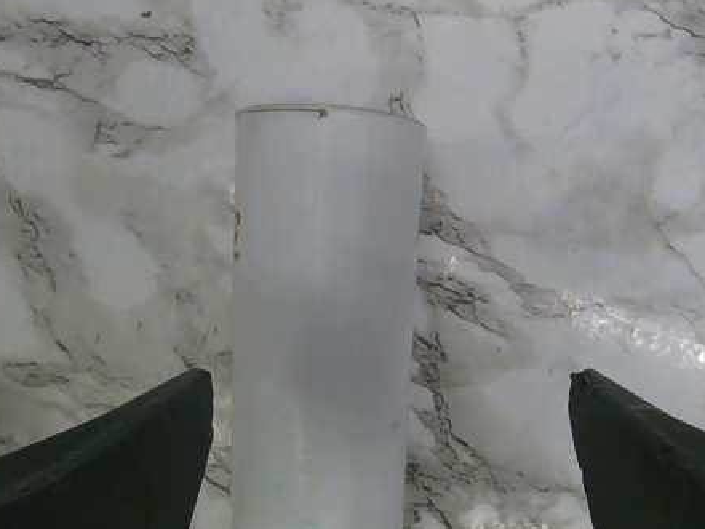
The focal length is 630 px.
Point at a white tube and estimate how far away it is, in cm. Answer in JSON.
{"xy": [326, 173], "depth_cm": 18.9}
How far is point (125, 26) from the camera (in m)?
0.249
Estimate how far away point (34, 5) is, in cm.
24.7
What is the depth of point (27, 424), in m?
0.269
